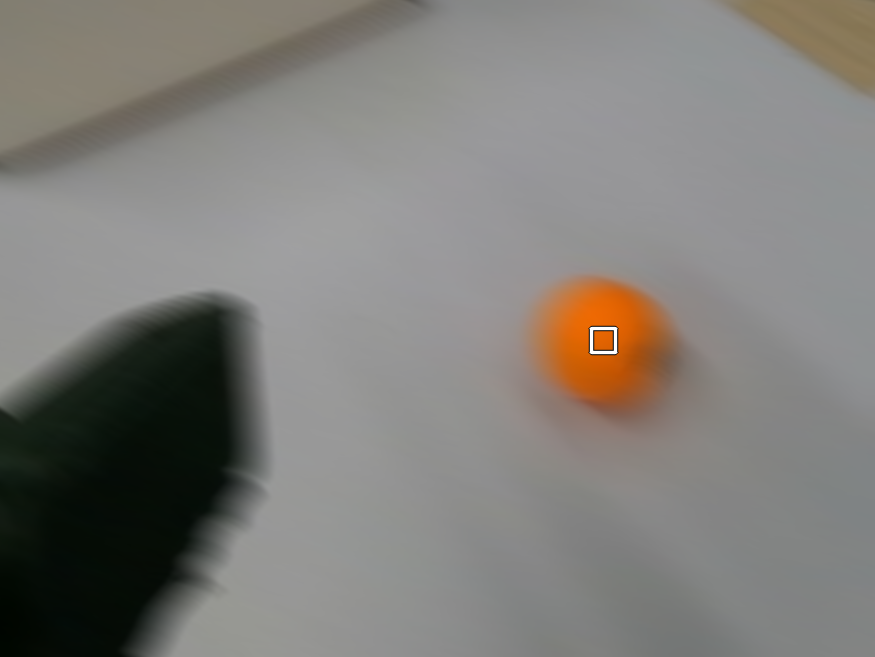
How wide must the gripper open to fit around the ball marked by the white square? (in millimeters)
38 millimeters
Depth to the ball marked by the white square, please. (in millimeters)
228 millimeters
